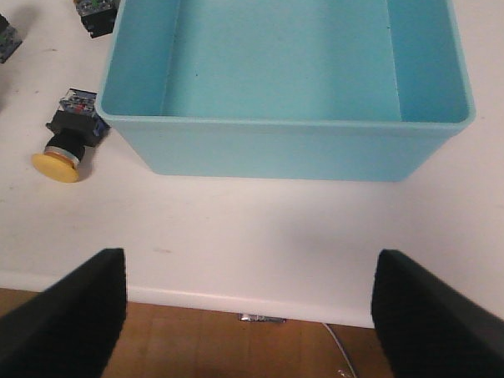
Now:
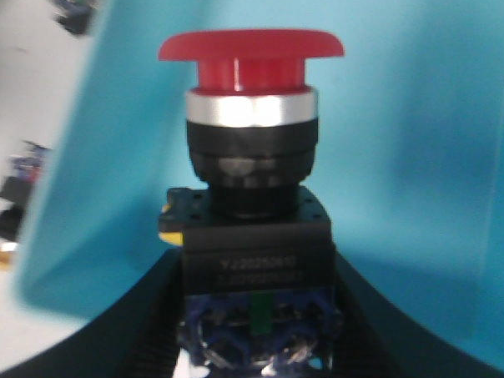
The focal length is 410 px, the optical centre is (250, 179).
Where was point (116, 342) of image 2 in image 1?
on the gripper
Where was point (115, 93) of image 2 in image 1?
[139, 26]
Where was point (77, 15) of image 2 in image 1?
[96, 12]
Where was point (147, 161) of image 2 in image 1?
[158, 94]
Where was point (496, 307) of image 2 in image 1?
hidden
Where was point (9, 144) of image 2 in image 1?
[49, 108]
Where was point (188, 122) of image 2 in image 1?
moved
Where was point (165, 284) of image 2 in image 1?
on the gripper
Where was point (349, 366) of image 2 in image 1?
on the gripper
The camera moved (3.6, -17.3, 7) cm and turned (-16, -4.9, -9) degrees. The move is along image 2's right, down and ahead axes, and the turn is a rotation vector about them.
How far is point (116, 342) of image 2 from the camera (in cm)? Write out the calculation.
In image 1: it moves with the camera, so can't triangulate
Estimated depth: about 6.9 cm
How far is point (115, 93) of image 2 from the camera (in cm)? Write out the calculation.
In image 1: (139, 26)
Lens distortion: small
With the camera's turn undone = (139, 26) rotated by (16, 4.9, 9) degrees = (199, -135)
Disparity in y = -135 - 93 = -228 px
Pixels from centre = -135 - 179 = -314 px
Depth = (focal length * move down - pixels from centre * move ahead) / disparity = (410 * (-17.3) - (-314) * 7) / (-228) = (-7093 - (-2198)) / (-228) = -4895 / (-228) = 21.5 cm
